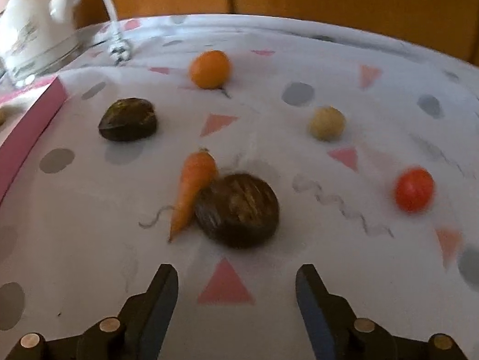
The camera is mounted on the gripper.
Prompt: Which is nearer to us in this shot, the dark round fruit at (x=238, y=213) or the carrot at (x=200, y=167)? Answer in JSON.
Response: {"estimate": "dark round fruit"}

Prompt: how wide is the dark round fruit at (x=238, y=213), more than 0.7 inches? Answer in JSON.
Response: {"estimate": true}

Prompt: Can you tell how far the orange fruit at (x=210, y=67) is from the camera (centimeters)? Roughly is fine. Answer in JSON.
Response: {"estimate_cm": 24}

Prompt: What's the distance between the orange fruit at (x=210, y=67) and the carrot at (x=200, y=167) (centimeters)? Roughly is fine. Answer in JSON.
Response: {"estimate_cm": 12}

